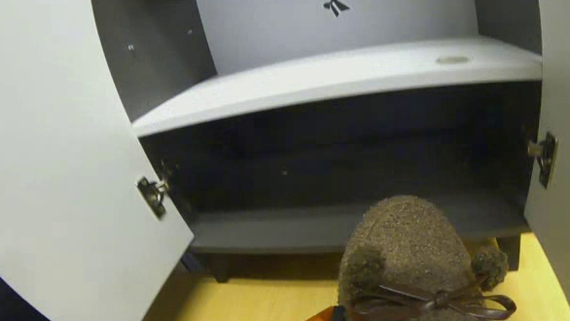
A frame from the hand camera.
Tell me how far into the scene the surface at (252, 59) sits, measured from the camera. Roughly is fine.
Estimated at 57 cm.
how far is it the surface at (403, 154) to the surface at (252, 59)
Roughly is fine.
My estimate is 34 cm.
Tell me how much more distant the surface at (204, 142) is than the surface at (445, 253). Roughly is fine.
Depth difference is 40 cm.
